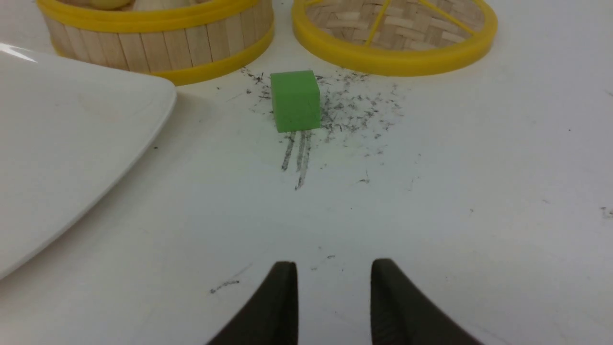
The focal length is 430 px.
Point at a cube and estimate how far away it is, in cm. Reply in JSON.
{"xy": [297, 109], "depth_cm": 33.3}
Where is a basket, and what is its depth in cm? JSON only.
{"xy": [186, 44], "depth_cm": 37.2}
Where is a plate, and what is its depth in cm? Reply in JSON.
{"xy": [86, 111], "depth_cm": 35.6}
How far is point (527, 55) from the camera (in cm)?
43.6
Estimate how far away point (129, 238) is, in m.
0.267
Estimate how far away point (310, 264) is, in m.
0.254
